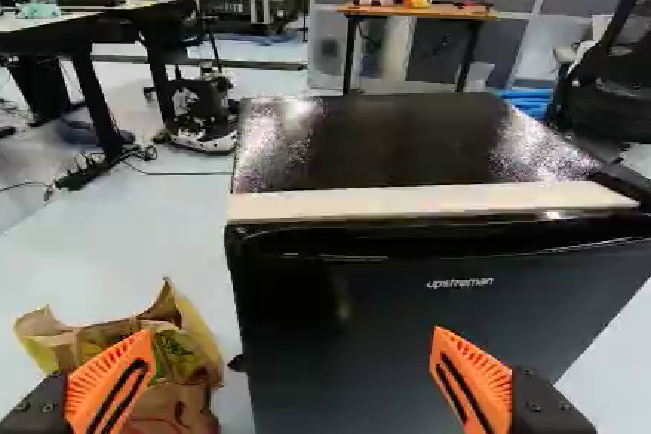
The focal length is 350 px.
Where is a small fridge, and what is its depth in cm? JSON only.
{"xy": [390, 218], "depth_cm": 34.5}
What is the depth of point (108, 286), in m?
1.360
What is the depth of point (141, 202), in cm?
181.4
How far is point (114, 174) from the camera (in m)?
2.052
